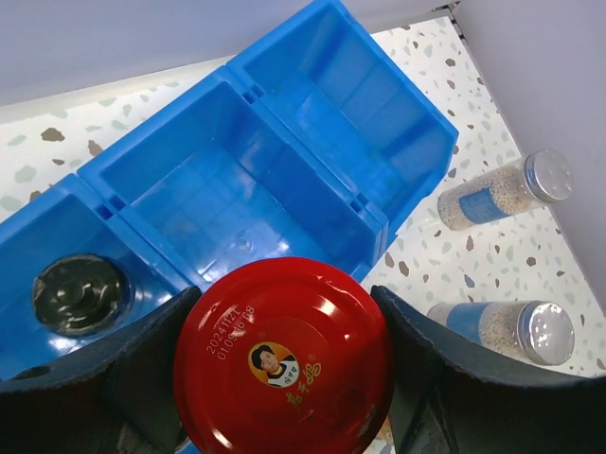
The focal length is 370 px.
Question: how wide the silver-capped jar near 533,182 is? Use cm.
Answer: about 5.5 centimetres

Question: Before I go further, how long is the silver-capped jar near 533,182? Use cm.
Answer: about 15.7 centimetres

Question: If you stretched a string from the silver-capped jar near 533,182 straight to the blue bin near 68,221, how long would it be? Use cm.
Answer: about 42.5 centimetres

